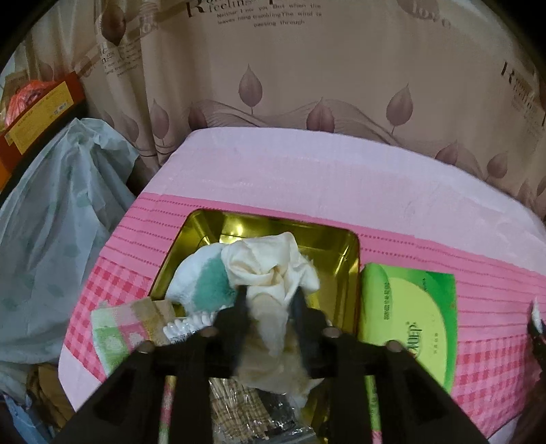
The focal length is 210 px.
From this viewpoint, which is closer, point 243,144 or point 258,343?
point 258,343

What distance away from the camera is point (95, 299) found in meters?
0.199

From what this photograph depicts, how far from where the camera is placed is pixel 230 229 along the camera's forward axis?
21.8 centimetres

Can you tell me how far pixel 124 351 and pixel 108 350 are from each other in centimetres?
1.3

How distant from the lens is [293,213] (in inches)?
10.19

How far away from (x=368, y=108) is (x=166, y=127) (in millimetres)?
391

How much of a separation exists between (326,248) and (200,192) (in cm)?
19.4

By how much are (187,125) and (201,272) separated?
1.331 ft

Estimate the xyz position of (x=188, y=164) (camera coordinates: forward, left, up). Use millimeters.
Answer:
(336, 143, 124)

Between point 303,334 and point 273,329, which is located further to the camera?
point 273,329

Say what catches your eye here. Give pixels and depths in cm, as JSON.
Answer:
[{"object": "gold tin tray", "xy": [351, 273], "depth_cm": 17.4}, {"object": "leaf-print curtain", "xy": [306, 68], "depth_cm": 26.8}, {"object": "cream cloth", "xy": [269, 270], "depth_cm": 11.6}, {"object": "striped towel", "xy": [116, 335], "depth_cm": 10.0}, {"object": "green tissue pack", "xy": [409, 318], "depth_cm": 11.4}]

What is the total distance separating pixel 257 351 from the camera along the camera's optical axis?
98mm

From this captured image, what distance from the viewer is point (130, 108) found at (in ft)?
1.045

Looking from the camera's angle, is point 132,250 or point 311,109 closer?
point 132,250

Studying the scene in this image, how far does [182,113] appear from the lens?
38.3cm

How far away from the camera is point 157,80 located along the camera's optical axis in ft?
0.856

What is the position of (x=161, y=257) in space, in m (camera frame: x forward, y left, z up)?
(0.234, 0.132, -0.028)

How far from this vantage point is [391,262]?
0.208 meters
